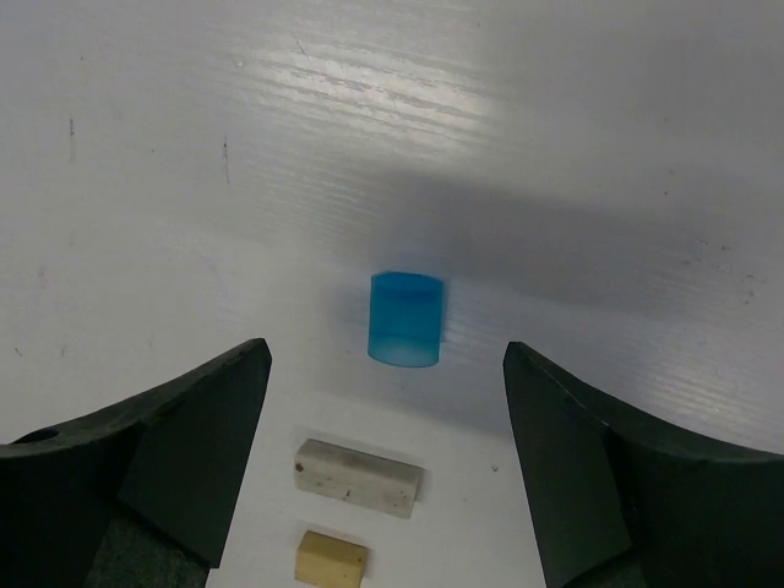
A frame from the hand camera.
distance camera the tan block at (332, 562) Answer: roughly 8.9 inches
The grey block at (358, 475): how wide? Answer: roughly 0.9 inches
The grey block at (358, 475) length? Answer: roughly 2.1 inches
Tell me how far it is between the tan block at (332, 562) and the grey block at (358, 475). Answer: roughly 2.2 inches
